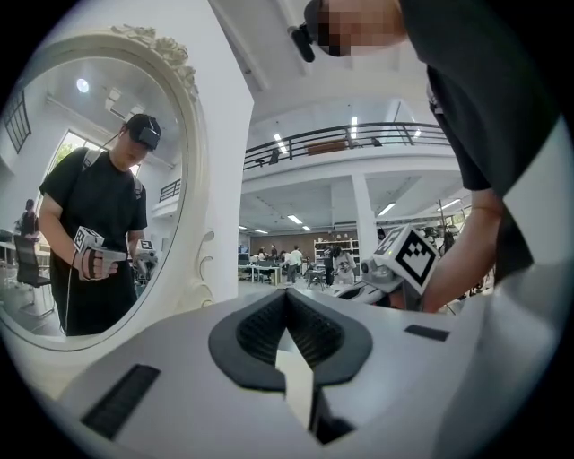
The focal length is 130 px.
From the viewpoint of this photo, the point at (313, 191) is 3.1 m away.
From the lens, the point at (262, 172) is about 2.7 m away.
Between the point at (188, 305) and the point at (301, 194), the one that lies farther from the camera is the point at (301, 194).
Depth-wise, of the point at (221, 264) and the point at (265, 135), the nearer is the point at (221, 264).
